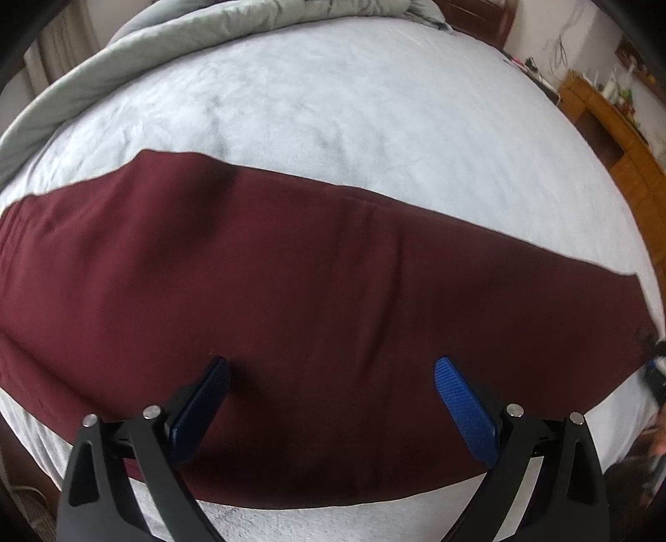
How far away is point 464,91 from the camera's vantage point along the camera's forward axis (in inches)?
12.98

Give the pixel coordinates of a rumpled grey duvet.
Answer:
[125,63]

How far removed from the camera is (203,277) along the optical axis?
0.418ft

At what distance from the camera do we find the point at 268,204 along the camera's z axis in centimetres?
15.0

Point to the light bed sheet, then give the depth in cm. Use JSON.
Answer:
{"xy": [333, 92], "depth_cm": 25.1}

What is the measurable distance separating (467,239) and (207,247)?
170 millimetres

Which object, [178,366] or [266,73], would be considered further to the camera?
[266,73]

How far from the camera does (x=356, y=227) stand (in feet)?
0.50

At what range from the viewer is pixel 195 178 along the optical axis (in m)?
0.14

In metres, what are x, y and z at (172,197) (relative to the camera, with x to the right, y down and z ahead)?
(-0.102, -0.055, 0.135)

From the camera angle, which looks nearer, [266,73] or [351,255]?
[351,255]

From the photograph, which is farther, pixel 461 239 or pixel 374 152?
pixel 374 152

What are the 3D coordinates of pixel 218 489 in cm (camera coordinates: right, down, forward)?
(-5.8, 10.6, 9.1)

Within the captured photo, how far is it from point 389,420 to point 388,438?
1.1 cm

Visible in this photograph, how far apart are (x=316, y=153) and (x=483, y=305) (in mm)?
171

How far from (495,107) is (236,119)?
1.473ft

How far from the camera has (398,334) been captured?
0.13m

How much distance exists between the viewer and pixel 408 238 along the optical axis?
155mm

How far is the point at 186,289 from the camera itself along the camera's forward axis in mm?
123
